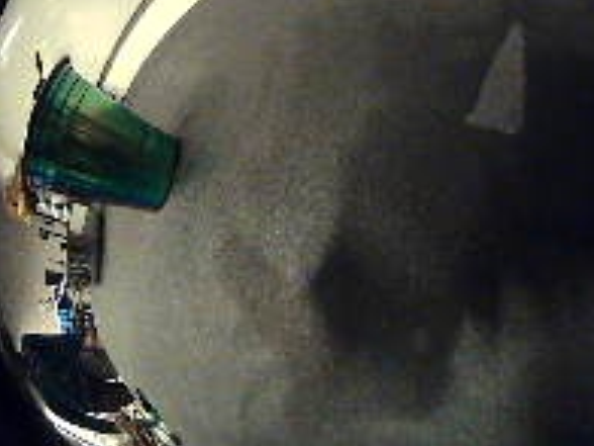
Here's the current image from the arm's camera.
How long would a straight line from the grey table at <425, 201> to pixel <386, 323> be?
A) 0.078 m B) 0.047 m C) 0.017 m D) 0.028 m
B

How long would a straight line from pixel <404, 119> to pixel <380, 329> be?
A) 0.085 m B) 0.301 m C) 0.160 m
A

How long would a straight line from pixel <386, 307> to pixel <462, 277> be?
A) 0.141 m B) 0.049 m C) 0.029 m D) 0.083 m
C

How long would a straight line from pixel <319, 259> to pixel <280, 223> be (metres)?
0.028 m

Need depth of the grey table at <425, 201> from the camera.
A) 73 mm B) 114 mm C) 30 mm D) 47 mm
A

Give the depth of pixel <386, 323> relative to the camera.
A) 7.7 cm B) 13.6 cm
A

